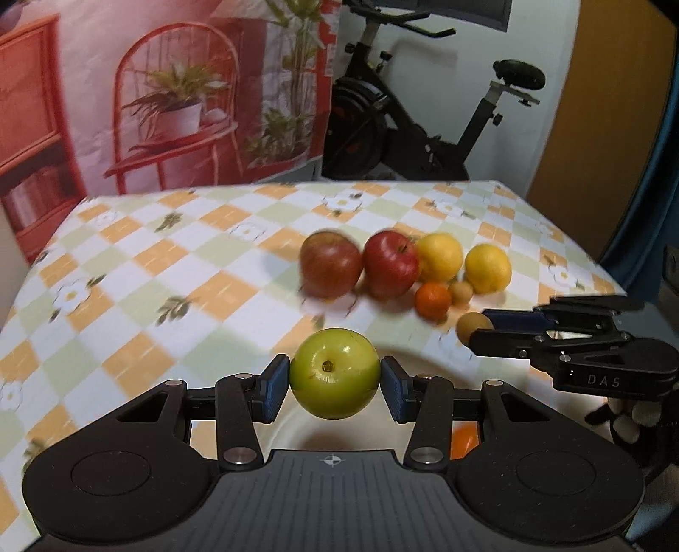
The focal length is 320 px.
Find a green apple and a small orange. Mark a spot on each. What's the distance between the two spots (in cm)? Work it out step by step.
Green apple: at (335, 364), depth ≈ 14.2 cm
Small orange: at (432, 297), depth ≈ 28.9 cm
Offset across the image ≈ 9.6 cm
Depth offset = 28.9 − 14.2 = 14.7 cm
Straight-line distance = √(offset across the image² + depth offset²) = √(9.6² + 14.7²) = 17.6 cm
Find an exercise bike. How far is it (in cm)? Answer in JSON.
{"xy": [359, 139], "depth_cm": 129.5}
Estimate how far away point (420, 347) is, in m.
0.277
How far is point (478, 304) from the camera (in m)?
0.324
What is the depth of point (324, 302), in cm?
30.7
